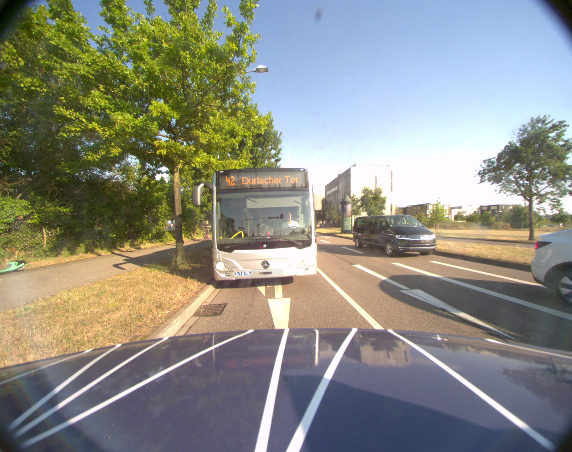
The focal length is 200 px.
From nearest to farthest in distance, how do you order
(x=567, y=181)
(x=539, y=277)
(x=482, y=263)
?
(x=539, y=277)
(x=482, y=263)
(x=567, y=181)

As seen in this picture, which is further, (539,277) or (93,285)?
(93,285)

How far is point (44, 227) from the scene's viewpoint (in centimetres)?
754

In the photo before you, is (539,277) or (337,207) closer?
(539,277)

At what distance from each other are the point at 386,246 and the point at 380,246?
37 cm

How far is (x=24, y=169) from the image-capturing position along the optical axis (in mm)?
6890

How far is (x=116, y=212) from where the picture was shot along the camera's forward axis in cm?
1049

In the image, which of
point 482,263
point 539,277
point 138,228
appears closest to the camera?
point 539,277

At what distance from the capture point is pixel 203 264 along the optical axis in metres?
7.06

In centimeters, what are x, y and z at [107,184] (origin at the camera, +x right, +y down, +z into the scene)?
(-819, -198, 918)

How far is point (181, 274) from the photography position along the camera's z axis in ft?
20.3

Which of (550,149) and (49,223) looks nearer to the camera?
(49,223)

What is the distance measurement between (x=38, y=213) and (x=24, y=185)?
0.99 m

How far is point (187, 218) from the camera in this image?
1872cm

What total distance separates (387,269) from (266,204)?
509 centimetres

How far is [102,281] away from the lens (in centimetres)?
558

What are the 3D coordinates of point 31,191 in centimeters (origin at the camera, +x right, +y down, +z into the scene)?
(-1031, -149, 809)

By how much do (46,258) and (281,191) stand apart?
894cm

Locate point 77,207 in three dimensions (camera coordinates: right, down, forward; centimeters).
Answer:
(-1100, -107, 1055)

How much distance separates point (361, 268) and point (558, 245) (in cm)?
452

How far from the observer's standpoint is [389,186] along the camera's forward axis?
77820 millimetres

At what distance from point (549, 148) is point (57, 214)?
3131 cm

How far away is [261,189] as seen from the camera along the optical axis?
4743 mm
